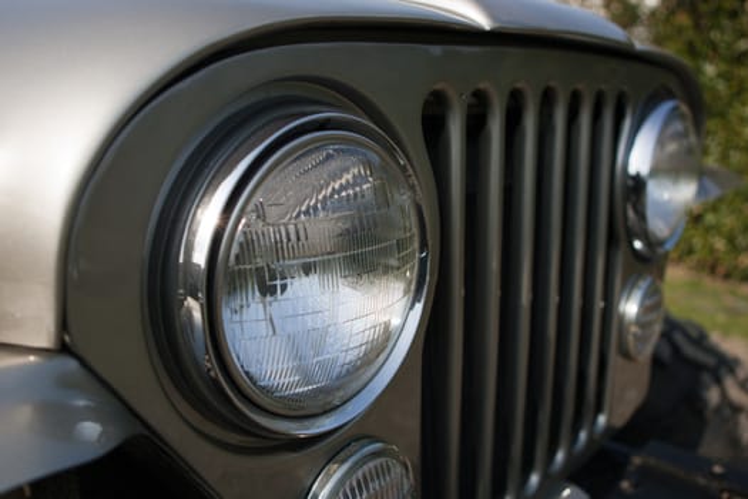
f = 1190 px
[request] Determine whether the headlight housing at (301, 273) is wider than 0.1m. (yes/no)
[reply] Yes.
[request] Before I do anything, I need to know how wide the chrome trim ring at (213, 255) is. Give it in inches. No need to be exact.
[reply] Looks like 7in.
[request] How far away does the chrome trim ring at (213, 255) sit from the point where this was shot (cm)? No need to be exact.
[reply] Depth: 69cm.
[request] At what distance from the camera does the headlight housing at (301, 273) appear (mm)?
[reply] 735mm.
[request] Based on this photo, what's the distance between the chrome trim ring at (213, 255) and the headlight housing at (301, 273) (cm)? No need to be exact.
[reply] roughly 7cm
